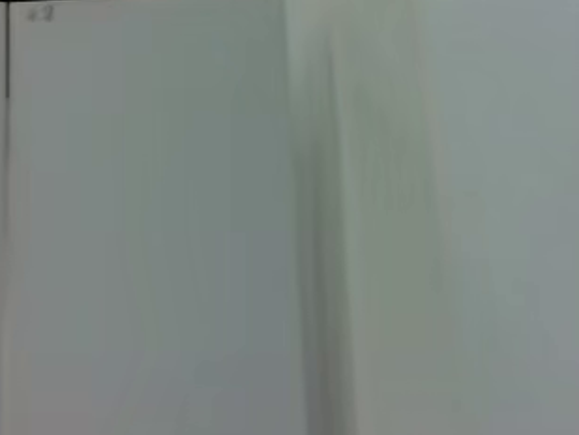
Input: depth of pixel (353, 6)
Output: 97.1 centimetres
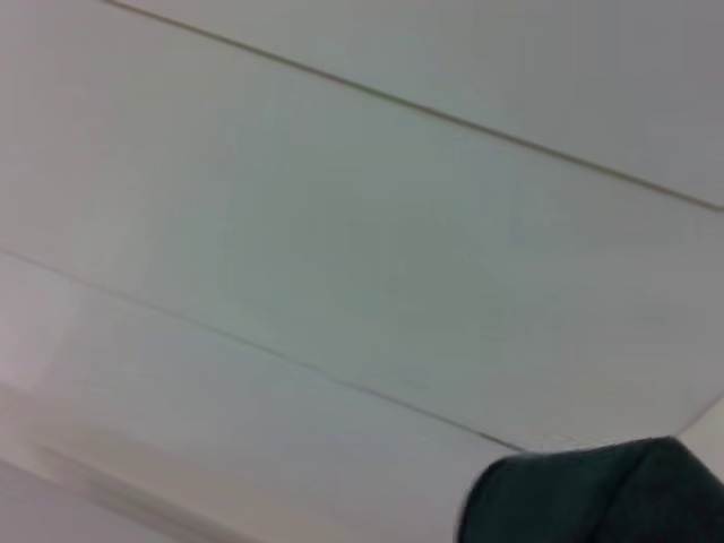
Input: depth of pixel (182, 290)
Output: 64.8 centimetres
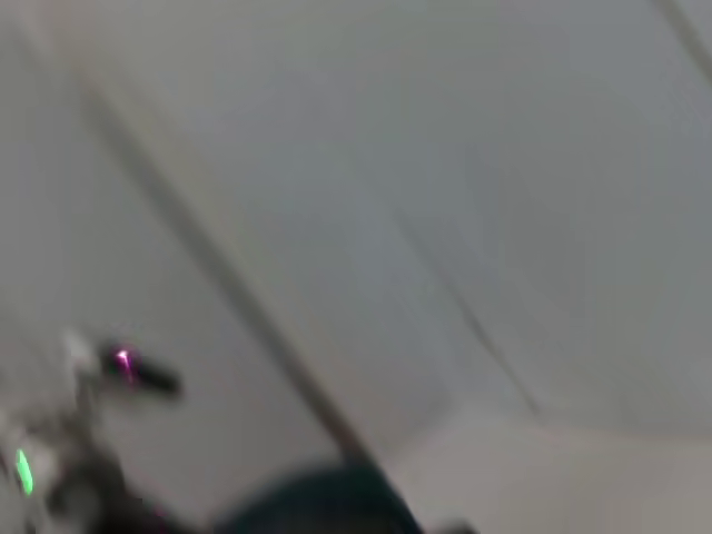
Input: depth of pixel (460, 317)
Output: 69.3 centimetres
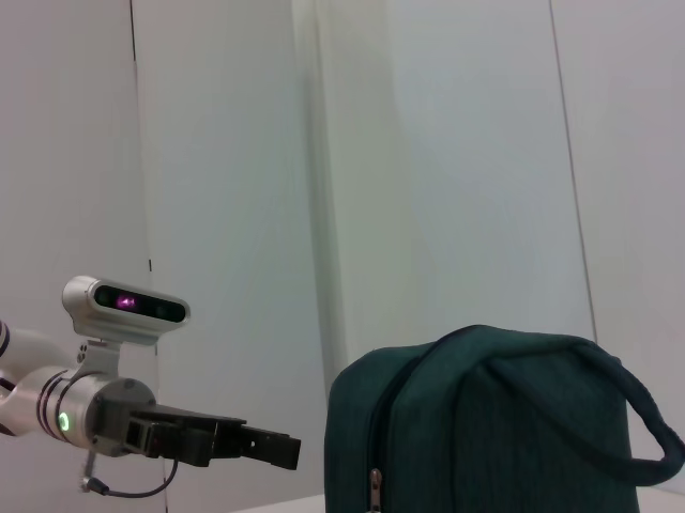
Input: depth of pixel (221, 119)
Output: 125.8 centimetres
